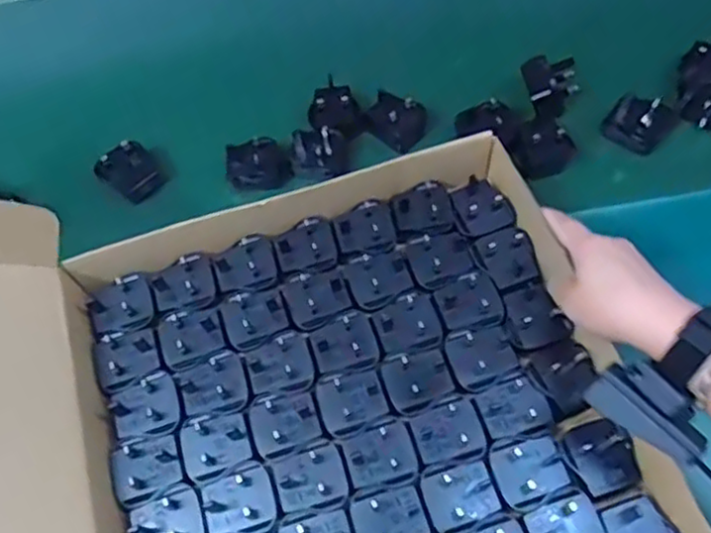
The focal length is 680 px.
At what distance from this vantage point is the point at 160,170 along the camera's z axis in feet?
2.06

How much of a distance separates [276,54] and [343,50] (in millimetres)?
89

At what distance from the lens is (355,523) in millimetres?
455

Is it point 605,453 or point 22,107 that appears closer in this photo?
point 605,453

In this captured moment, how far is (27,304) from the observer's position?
468 mm

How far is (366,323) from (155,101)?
0.49 m

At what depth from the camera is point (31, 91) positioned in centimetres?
81.9

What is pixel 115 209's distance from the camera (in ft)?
2.02

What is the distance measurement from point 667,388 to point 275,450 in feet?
0.85

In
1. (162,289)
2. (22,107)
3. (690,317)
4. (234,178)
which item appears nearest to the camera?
(690,317)

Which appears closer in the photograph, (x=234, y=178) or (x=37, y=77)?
(x=234, y=178)

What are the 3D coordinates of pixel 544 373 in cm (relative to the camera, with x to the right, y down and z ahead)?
(13.5, 7.6, 48.8)

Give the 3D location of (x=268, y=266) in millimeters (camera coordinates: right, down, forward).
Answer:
(-70, 0, 548)

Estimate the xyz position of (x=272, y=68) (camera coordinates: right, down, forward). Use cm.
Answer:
(-10.0, -24.0, 82.7)

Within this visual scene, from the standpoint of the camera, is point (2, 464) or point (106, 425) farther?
point (106, 425)

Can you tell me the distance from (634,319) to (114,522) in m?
0.36

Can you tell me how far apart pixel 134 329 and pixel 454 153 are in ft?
0.96

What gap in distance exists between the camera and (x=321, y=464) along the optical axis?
472 mm

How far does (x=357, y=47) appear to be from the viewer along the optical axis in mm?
776

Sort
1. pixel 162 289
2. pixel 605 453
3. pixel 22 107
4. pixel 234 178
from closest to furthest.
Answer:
pixel 605 453
pixel 162 289
pixel 234 178
pixel 22 107

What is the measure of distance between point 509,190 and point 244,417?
27.3 centimetres

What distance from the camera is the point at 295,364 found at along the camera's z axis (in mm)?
508

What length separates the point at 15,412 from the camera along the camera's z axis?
433mm
